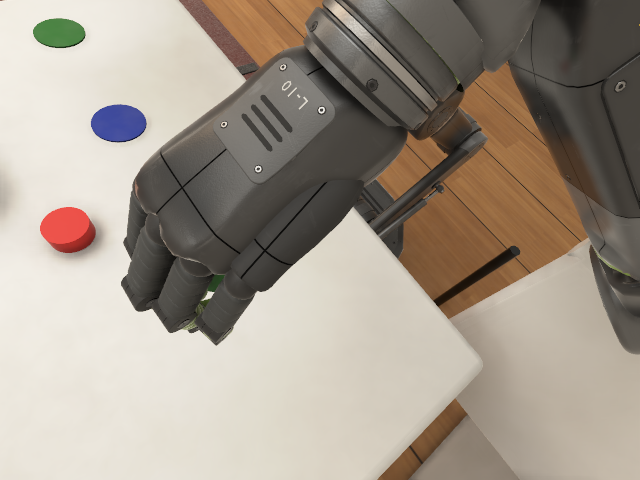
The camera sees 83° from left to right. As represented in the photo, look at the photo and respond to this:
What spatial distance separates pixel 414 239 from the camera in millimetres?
1535

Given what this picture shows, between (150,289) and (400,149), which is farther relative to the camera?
(150,289)

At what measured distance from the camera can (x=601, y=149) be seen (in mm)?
148

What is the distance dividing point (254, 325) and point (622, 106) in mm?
425

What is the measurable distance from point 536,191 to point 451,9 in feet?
6.694

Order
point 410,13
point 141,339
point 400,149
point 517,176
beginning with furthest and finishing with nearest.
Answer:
point 517,176, point 141,339, point 400,149, point 410,13

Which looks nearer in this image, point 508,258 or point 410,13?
point 410,13

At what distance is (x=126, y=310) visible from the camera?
1.474 ft

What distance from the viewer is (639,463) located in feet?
1.546

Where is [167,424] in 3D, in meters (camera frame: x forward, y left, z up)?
(0.402, 0.169, -0.205)

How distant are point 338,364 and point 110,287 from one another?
30.7 centimetres

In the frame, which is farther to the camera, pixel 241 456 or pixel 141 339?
pixel 141 339

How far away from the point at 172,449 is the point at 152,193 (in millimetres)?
361

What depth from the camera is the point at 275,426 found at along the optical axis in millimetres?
423

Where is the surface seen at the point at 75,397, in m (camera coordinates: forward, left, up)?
(0.396, 0.267, -0.172)

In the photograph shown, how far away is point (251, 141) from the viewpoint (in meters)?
0.134

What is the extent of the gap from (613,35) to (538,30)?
1.06 inches

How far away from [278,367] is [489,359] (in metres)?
0.374

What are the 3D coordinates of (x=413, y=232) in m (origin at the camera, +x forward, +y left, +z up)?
(1.552, -0.401, 0.032)

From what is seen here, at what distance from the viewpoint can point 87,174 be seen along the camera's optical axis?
52.6cm

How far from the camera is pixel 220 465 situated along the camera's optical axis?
0.394 m

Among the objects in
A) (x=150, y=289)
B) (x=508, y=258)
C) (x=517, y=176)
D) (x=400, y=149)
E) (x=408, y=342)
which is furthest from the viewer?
(x=517, y=176)

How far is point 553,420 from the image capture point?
0.558 m
